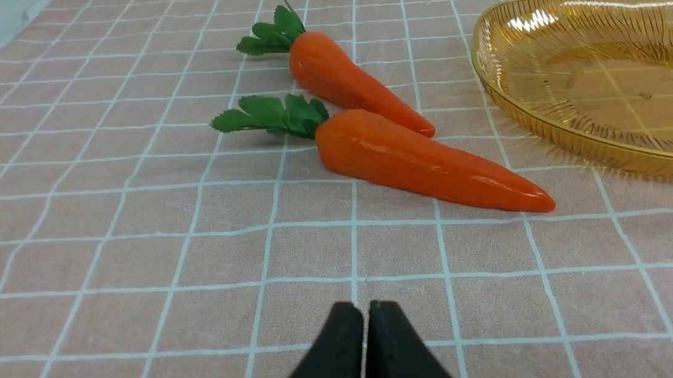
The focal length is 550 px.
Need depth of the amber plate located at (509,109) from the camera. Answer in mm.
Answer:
364
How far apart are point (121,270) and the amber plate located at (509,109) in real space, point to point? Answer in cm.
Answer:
25.8
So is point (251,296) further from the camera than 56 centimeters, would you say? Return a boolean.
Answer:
false
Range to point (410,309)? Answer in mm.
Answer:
270
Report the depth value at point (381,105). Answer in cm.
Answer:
37.8
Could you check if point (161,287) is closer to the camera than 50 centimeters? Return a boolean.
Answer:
true
